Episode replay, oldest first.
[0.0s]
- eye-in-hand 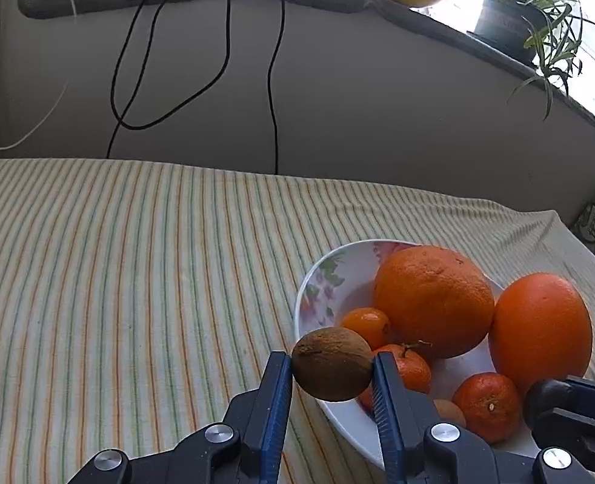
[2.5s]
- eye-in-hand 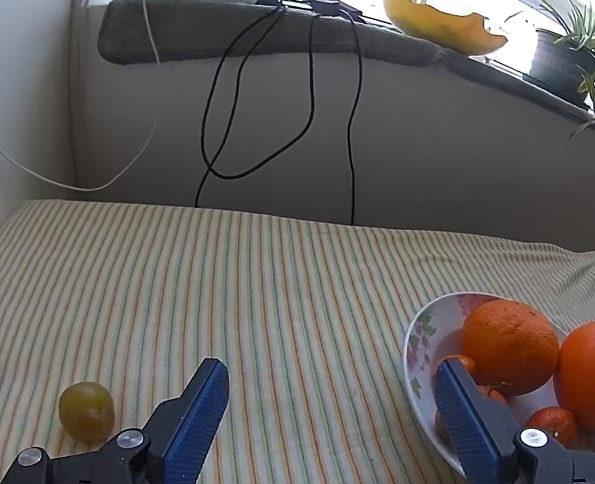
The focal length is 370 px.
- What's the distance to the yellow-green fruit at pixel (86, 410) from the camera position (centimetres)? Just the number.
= 15.5
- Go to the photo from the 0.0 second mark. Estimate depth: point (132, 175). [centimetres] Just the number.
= 28.8
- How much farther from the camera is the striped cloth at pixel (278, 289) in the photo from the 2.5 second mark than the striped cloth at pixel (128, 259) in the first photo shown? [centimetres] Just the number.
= 6.2
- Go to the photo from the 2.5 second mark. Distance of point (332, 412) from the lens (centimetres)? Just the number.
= 20.4
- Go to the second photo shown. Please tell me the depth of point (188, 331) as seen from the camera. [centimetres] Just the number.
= 23.8
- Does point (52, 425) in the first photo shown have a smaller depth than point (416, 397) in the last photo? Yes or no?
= yes
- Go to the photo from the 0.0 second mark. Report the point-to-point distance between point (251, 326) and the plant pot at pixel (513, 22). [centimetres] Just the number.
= 59.1
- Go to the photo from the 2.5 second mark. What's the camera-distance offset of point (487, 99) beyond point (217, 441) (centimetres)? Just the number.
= 26.8
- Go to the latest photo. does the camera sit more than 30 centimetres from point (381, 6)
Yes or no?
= yes
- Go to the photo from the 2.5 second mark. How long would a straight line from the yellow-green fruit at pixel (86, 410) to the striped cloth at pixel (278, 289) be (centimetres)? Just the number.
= 16.7
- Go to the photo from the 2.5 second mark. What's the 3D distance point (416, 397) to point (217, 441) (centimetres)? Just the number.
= 11.2
